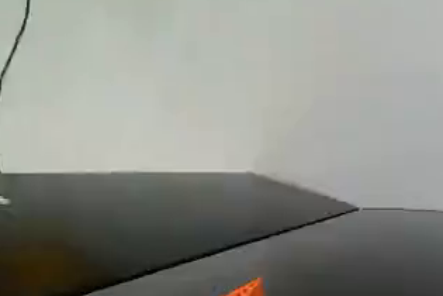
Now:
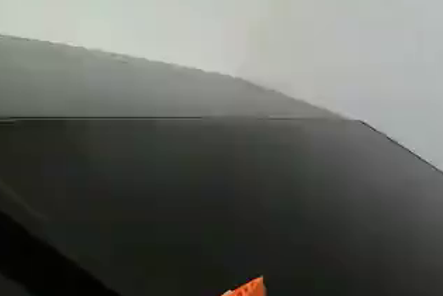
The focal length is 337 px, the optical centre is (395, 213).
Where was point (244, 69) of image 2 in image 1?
[265, 167]
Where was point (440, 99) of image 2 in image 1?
[439, 188]
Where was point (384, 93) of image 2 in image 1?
[388, 185]
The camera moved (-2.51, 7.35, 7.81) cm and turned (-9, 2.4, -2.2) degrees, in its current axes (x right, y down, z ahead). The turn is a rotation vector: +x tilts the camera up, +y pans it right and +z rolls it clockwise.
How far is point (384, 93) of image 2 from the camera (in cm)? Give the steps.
Same point in image 1: (388, 185)
Lens distortion: small
Corrected for the turn = (388, 185) rotated by (9, -2.4, 2.2) degrees = (376, 130)
Parallax in y = 130 - 93 = 37 px
Pixels from centre = 130 - 213 = -83 px
Depth = (focal length * move down - pixels from centre * move ahead) / parallax = (337 * 7.35 - (-83) * 7.81) / 37 = (2476.95 - (-648.23)) / 37 = 3125.18 / 37 = 84.5 cm
